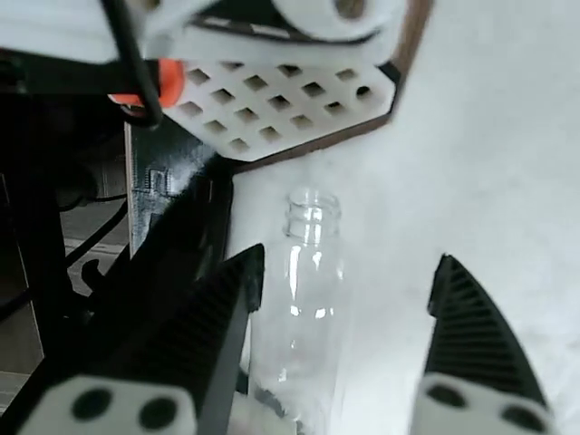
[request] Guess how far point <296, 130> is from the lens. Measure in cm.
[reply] Roughly 14.3 cm
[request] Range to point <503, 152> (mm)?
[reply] Roughly 157 mm
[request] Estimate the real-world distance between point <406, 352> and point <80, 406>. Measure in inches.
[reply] Roughly 6.3 in
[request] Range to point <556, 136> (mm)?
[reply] Roughly 152 mm
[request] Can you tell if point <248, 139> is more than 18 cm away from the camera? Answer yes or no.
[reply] No
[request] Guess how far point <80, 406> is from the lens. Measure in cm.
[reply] Roughly 7.1 cm
